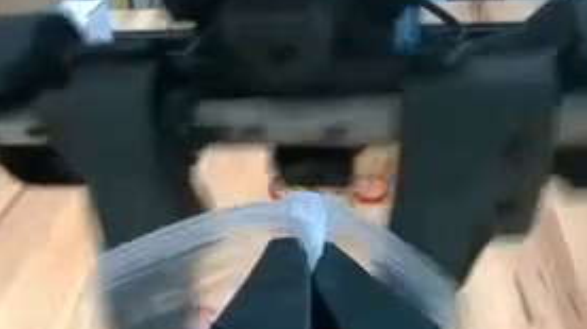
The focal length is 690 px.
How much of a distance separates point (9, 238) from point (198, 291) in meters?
0.334

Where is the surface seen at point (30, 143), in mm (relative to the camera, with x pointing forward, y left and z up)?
(182, 71, 6)

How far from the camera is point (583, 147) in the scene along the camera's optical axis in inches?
6.34

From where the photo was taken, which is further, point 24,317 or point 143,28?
point 143,28

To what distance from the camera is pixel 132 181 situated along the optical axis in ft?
0.483

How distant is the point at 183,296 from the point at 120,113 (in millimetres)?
42

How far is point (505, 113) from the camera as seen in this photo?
0.133 metres

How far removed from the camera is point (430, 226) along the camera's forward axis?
0.136 meters

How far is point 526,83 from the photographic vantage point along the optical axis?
131mm

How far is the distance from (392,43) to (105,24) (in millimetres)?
459

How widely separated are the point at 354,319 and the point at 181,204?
0.082m

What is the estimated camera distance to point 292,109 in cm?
16.3

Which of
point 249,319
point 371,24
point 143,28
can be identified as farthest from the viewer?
point 143,28

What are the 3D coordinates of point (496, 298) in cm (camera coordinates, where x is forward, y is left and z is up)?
(36.4, -10.4, -6.9)

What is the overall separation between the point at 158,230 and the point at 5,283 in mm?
290

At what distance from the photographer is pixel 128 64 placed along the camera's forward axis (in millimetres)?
156

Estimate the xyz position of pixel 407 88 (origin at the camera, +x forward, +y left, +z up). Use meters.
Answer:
(0.138, -0.022, 0.015)

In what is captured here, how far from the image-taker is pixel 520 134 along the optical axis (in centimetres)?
13.6

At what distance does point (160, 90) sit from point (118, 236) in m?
0.035

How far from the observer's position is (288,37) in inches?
5.95

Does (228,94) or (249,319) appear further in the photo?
(228,94)

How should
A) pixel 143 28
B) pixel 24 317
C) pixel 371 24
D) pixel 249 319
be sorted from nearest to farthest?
1. pixel 249 319
2. pixel 371 24
3. pixel 24 317
4. pixel 143 28
